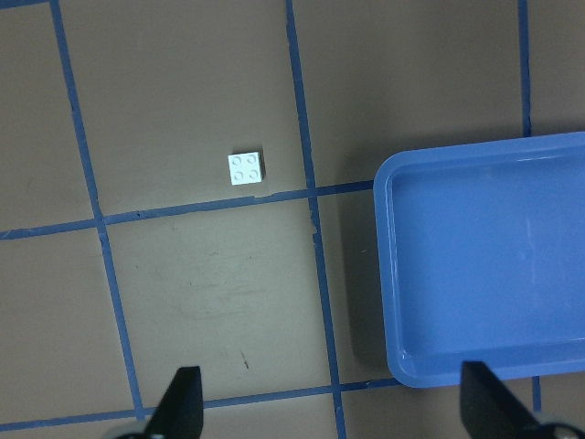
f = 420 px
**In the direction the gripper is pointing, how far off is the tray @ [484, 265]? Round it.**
Around 13 inches

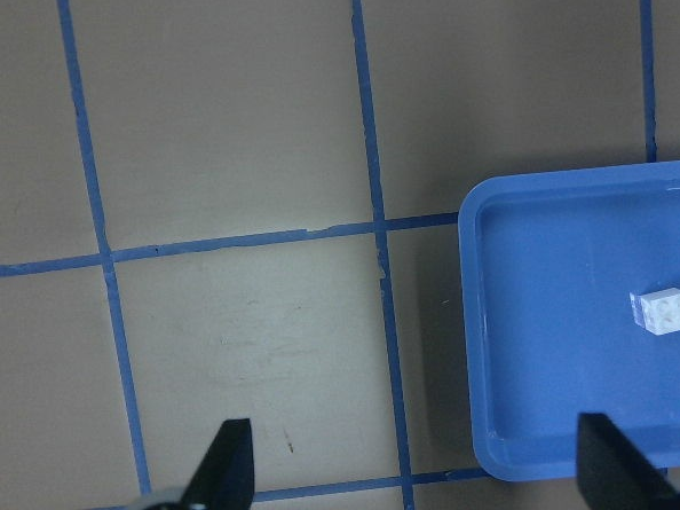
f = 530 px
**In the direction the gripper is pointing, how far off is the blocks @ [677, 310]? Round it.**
Around 12 inches

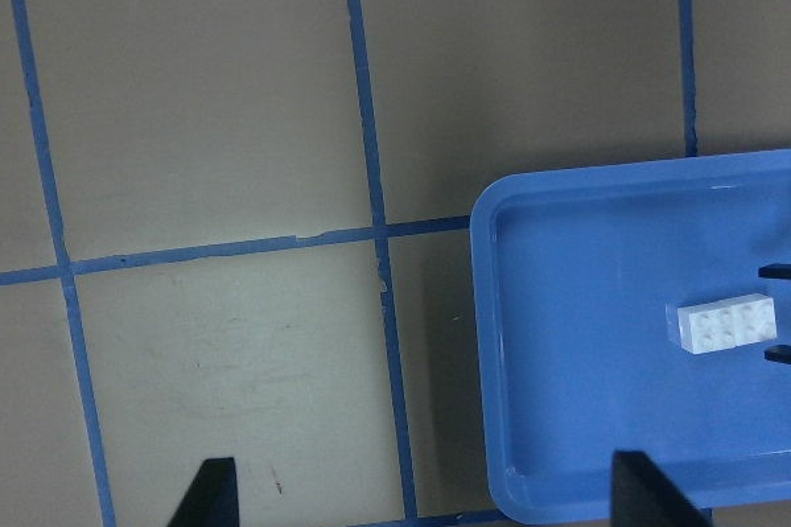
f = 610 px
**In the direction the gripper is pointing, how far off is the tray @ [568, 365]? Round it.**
Around 12 inches

